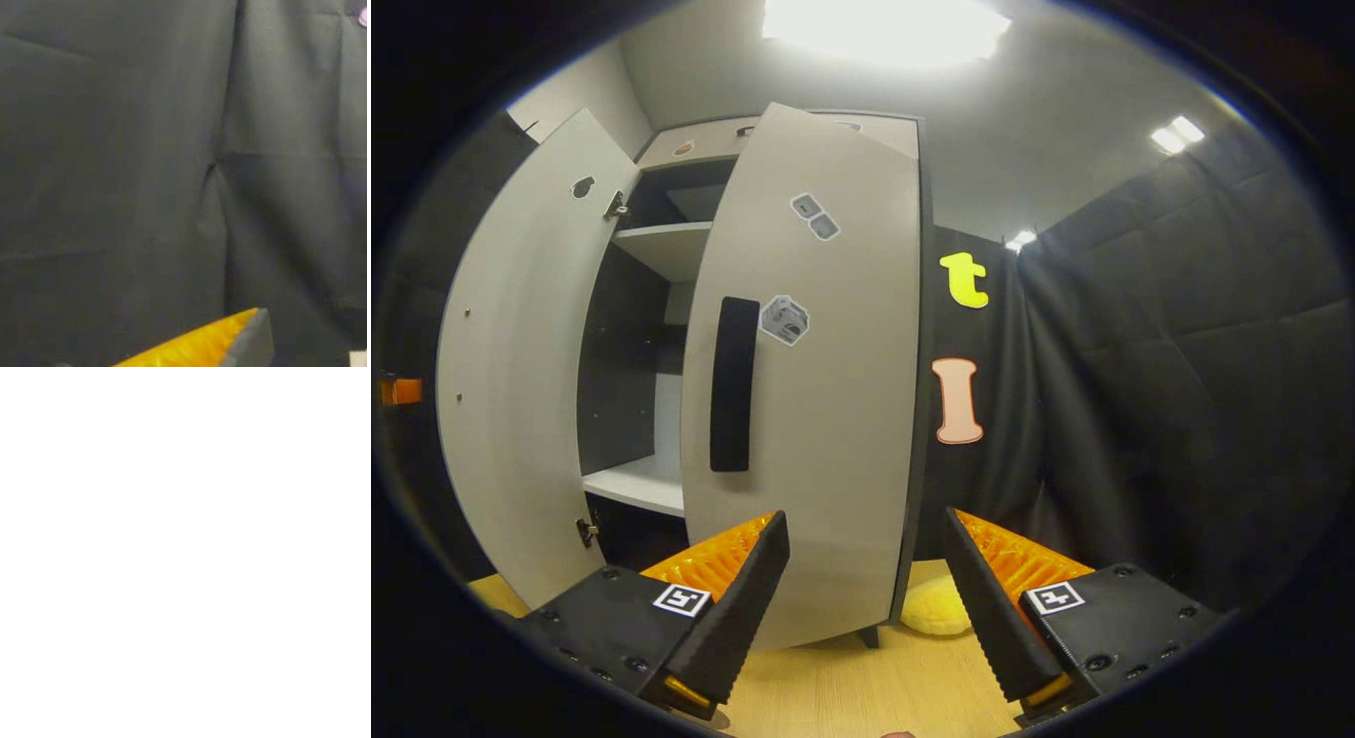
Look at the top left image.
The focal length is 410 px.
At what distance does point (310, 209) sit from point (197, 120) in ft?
1.140

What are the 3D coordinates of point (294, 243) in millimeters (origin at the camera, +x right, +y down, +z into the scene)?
(246, 160, 893)

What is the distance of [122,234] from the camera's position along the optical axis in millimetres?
781

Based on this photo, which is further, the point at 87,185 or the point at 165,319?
the point at 165,319

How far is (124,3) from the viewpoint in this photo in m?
0.748

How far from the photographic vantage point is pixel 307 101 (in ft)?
2.871

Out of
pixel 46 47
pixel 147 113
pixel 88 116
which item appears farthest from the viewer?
pixel 147 113

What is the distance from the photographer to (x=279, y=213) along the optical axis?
2.963ft

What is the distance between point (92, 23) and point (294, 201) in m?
0.609

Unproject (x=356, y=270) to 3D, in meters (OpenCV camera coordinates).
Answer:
(0.370, 0.237, 0.826)

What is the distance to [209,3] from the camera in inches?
36.14

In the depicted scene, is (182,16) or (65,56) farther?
(182,16)

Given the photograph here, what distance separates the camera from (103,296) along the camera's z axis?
0.747m

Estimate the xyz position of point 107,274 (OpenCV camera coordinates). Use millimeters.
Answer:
(-160, 198, 757)

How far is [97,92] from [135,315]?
0.492 m

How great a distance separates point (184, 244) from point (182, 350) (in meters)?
0.766

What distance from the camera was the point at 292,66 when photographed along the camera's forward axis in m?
0.896

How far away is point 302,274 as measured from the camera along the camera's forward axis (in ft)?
2.926

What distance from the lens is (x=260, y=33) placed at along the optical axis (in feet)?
3.079

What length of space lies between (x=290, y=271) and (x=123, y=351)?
1.464ft

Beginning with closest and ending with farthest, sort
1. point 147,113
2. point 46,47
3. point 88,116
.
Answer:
point 46,47 → point 88,116 → point 147,113

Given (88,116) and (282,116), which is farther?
(282,116)

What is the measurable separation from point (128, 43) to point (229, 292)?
69.6 cm
